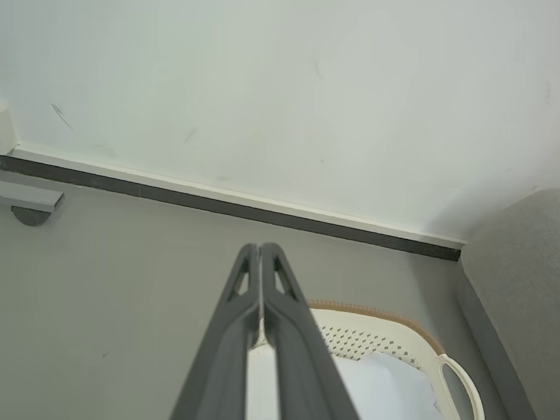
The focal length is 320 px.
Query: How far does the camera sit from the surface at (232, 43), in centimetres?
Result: 54.9
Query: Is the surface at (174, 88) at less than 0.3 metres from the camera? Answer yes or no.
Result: No.
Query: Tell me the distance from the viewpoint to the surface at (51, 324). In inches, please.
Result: 18.4
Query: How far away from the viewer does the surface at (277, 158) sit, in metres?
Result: 0.693
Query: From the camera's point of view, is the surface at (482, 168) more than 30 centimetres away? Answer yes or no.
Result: Yes.
